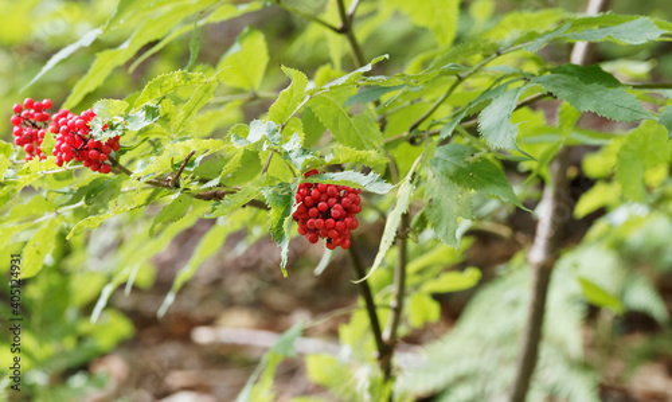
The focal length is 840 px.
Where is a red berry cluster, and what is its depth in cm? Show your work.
Position in the image: (327, 211)
Endpoints: (301, 183), (350, 244)
Apparent size = √((350 − 301)² + (244 − 183)²) = 78 px
True size ≈ 3.9 cm
Distance = focal length × true size ÷ apparent size = 840 × 3.9 ÷ 78 = 42.0 cm
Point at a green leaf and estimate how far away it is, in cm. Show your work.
Position in the image: (393, 219)
Endpoints: (364, 280), (418, 157)
Apparent size = √((418 − 364)² + (280 − 157)²) = 134 px
True size ≈ 6.5 cm
Distance = focal length × true size ÷ apparent size = 840 × 6.5 ÷ 134 = 40.7 cm
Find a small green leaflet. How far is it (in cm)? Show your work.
Position in the image: (604, 32)
Endpoints: (526, 46), (664, 31)
Apparent size = √((664 − 526)² + (46 − 31)²) = 139 px
True size ≈ 7.2 cm
Distance = focal length × true size ÷ apparent size = 840 × 7.2 ÷ 139 = 43.5 cm
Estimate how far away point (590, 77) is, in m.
0.43
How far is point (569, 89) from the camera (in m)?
0.42
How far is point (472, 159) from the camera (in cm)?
45.4
